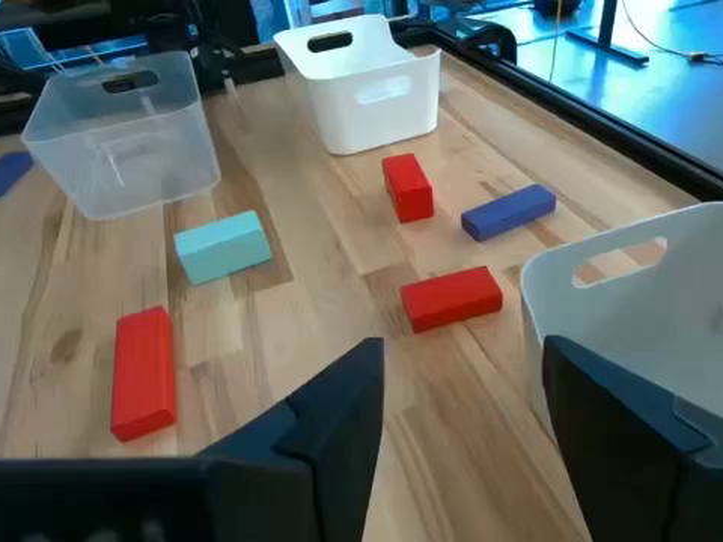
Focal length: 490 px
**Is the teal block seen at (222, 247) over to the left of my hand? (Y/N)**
Y

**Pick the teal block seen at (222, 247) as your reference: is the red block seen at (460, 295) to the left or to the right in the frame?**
right

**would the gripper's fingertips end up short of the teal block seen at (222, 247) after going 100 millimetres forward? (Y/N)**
Y

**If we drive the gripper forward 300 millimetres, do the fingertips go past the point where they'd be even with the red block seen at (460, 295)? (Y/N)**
Y

